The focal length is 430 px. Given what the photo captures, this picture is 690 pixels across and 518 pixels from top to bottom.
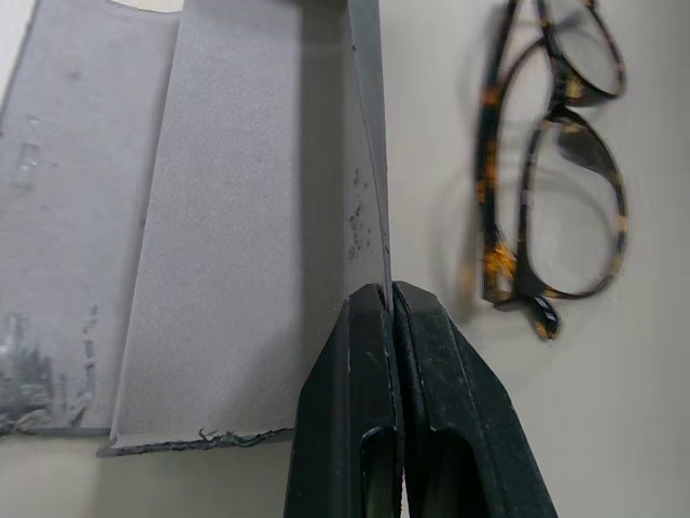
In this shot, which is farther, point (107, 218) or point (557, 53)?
point (557, 53)

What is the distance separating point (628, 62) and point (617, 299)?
83 mm

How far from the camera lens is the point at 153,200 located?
124 mm

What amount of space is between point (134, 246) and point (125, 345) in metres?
0.03

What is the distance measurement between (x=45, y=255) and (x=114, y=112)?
0.150 feet

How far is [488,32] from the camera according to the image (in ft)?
0.47

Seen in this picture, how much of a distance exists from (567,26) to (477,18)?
31mm

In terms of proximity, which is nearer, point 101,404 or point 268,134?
point 101,404

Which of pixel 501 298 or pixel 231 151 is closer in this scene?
pixel 501 298

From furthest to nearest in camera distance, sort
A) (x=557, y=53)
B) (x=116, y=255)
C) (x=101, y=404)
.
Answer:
(x=557, y=53)
(x=116, y=255)
(x=101, y=404)

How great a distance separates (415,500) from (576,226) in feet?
0.31

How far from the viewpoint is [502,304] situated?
11.1 centimetres

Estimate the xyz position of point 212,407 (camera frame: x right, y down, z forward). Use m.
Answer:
(-0.031, 0.035, 0.101)

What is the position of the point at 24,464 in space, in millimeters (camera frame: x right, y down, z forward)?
(-76, 49, 99)

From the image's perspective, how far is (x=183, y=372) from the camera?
104mm

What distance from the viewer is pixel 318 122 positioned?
13.8cm

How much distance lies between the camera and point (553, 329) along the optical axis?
11.2cm

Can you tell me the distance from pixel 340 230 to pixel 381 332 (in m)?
0.05

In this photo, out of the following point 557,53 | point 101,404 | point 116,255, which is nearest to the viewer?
point 101,404

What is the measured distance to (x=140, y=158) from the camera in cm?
11.7

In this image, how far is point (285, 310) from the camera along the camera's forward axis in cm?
11.3

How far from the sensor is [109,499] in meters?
0.10

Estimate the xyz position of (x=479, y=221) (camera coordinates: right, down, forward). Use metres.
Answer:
(0.039, -0.011, 0.123)
